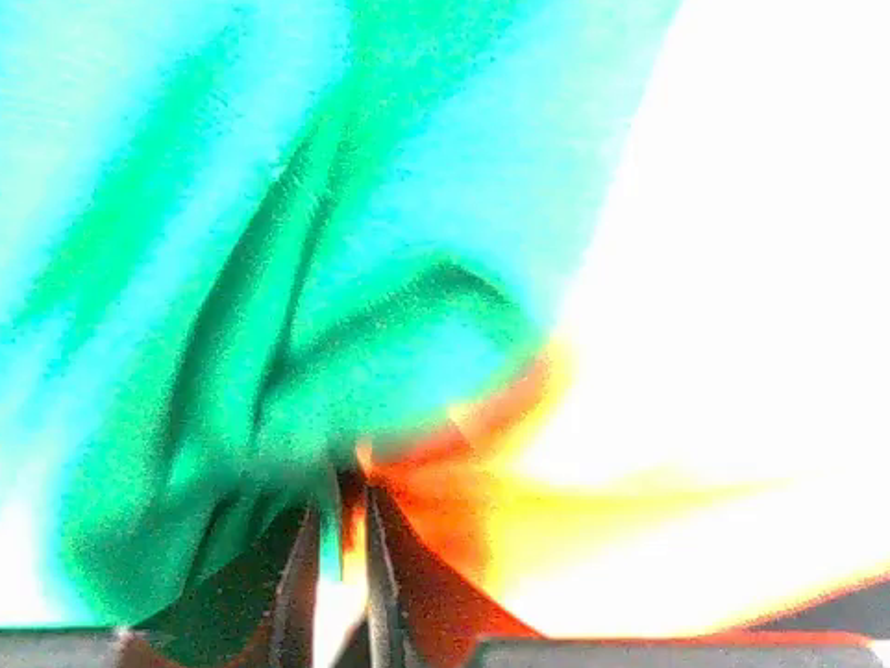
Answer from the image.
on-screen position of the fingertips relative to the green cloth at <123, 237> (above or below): below
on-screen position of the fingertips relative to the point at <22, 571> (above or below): above
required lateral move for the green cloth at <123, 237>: left
